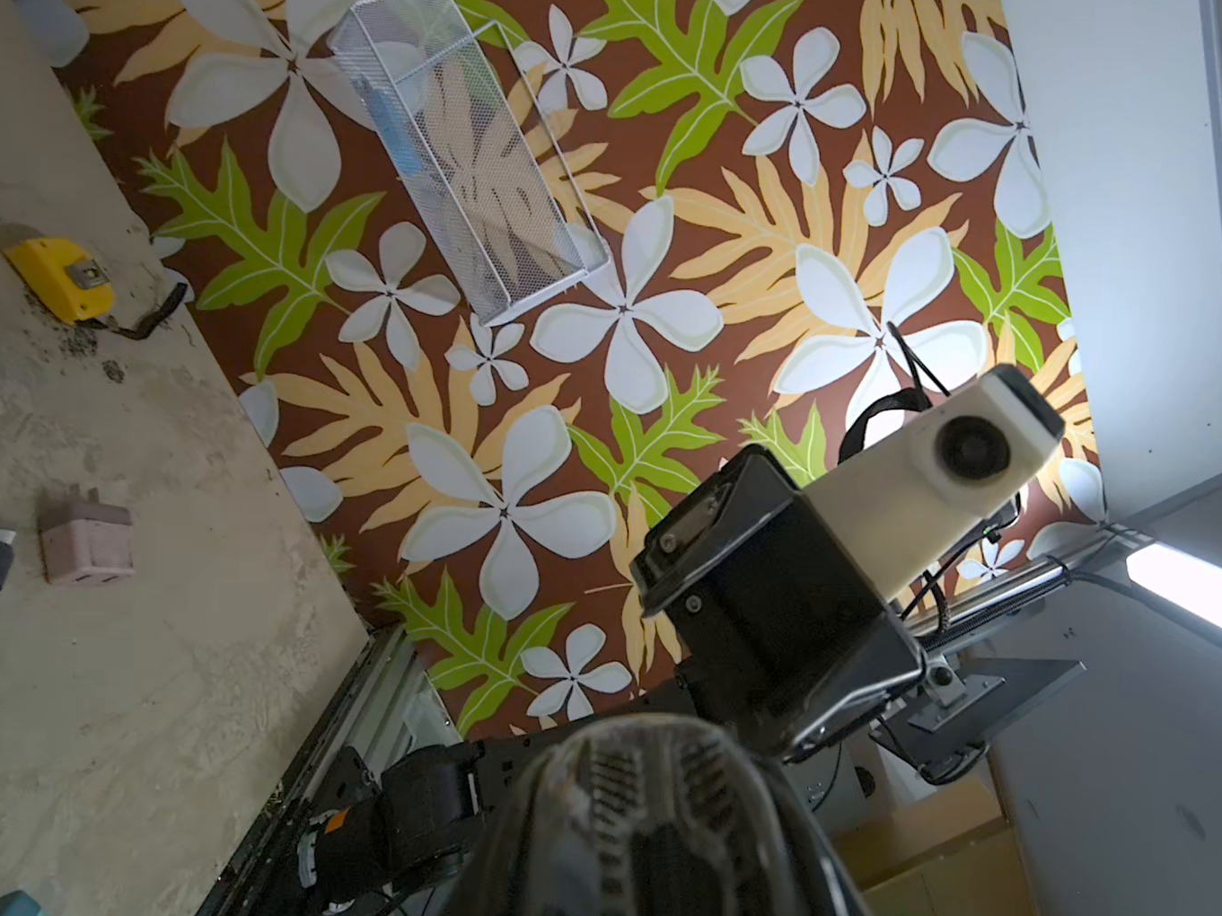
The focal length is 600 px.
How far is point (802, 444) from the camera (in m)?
0.761
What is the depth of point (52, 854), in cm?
32.3
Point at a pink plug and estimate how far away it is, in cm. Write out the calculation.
Pixel: (86, 543)
Edge pixels: (83, 496), (88, 579)
Size in pixels = sqrt((88 - 83)^2 + (579 - 496)^2) = 83 px
True size ≈ 5.2 cm
Distance = focal length * true size / size in pixels = 600 * 5.2 / 83 = 37.6 cm
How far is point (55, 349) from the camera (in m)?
0.445
